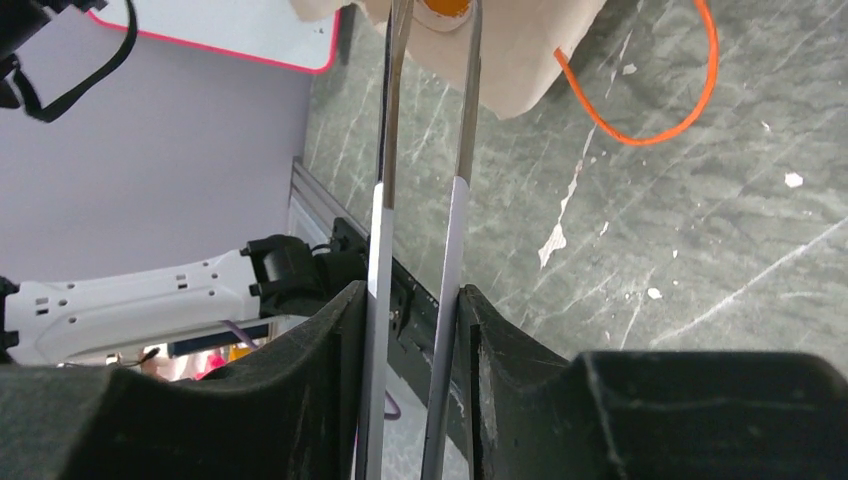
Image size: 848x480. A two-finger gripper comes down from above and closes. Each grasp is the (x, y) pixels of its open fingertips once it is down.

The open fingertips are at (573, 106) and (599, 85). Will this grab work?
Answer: Yes

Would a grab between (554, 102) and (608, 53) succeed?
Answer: Yes

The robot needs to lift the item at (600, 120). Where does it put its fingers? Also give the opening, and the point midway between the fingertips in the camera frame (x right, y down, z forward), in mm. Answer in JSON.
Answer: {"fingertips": [[569, 113], [606, 78]], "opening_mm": 33, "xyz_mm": [105, -96, 293]}

